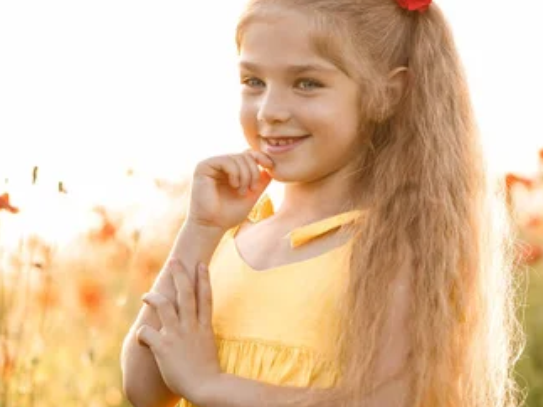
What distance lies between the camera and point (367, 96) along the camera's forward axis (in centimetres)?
210

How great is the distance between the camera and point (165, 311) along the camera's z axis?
208cm

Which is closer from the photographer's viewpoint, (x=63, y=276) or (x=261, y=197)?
(x=261, y=197)

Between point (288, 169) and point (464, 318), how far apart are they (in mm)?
398

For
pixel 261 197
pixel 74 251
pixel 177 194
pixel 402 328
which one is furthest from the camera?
pixel 74 251

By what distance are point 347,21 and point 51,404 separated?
5.71 ft

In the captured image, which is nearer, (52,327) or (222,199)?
(222,199)

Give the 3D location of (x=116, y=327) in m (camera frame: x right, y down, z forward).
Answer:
(-0.48, 0.38, 3.74)

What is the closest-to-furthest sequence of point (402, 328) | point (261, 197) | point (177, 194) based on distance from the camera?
point (402, 328), point (261, 197), point (177, 194)

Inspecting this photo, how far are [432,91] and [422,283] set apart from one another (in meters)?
0.37

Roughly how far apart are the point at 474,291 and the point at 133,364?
619 mm

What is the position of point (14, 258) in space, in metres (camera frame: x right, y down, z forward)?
(-0.64, 0.13, 3.00)

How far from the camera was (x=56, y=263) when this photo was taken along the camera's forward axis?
134 inches

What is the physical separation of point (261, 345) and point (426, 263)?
310 millimetres

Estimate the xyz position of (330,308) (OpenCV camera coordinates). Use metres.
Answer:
(0.10, 0.17, 2.02)

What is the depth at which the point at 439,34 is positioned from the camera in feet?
7.25

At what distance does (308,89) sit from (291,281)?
325 millimetres

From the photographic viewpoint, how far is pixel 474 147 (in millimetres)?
2259

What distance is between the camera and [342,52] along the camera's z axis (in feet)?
6.74

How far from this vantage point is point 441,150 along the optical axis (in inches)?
85.4

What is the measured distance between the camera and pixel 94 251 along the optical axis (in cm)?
376

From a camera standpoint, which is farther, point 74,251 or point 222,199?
point 74,251

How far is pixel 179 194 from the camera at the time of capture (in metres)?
3.12
